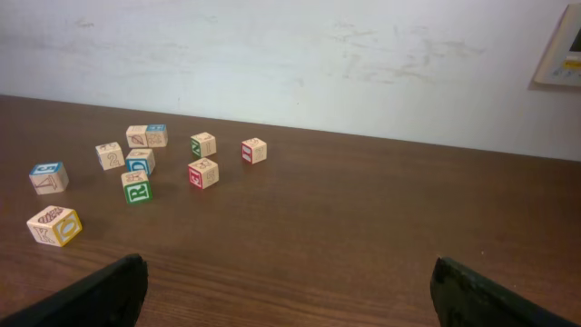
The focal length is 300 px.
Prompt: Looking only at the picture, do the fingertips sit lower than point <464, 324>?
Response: No

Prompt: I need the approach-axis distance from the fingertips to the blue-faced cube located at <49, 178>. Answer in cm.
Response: About 26.3 centimetres

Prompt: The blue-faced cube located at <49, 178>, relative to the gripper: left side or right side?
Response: Left

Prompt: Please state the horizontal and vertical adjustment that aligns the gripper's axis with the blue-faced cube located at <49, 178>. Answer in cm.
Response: Left by 31.3 centimetres, then down by 10.6 centimetres

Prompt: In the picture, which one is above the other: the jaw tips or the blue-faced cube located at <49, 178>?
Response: The blue-faced cube located at <49, 178>

